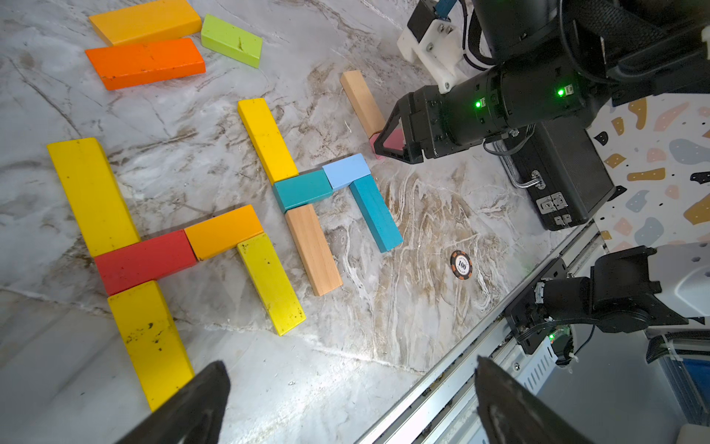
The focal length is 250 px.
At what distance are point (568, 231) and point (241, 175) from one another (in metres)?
0.63

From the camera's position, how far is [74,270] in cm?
19.0

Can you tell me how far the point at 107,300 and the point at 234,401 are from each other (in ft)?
0.41

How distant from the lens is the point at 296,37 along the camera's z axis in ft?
1.11

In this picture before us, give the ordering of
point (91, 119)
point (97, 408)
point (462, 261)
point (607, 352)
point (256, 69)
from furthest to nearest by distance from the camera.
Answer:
point (607, 352), point (462, 261), point (256, 69), point (91, 119), point (97, 408)

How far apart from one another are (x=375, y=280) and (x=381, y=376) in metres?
0.10

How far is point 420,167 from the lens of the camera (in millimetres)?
378

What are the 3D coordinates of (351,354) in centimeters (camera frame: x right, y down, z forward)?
(0.0, 12.2, 26.4)

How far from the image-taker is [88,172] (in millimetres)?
197

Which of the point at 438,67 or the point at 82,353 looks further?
the point at 438,67

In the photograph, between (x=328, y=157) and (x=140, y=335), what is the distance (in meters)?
0.24

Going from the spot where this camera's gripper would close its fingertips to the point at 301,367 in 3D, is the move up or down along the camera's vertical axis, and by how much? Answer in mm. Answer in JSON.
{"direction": "down", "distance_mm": 72}

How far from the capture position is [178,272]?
8.57 inches

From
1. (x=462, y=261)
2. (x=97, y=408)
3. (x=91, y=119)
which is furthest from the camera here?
(x=462, y=261)

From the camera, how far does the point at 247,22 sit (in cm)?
31.2

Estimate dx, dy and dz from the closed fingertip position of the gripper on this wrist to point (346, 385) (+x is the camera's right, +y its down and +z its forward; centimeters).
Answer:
(-0.5, 9.7, 15.9)

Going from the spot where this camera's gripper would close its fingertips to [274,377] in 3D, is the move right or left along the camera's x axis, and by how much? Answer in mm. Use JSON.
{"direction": "left", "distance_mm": 70}

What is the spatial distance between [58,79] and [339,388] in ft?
1.20

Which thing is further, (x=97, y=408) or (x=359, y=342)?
(x=359, y=342)

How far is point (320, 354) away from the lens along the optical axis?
0.25 meters

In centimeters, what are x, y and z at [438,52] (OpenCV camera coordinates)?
(9.4, -17.9, 26.6)

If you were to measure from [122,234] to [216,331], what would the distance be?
0.10 metres

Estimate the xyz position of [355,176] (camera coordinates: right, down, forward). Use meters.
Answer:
(0.006, -0.063, 0.305)

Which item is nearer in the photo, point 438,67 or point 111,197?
point 111,197

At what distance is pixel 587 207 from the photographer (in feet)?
1.44

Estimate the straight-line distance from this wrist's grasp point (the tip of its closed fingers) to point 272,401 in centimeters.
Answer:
17.4

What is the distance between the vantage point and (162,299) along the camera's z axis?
0.653 ft
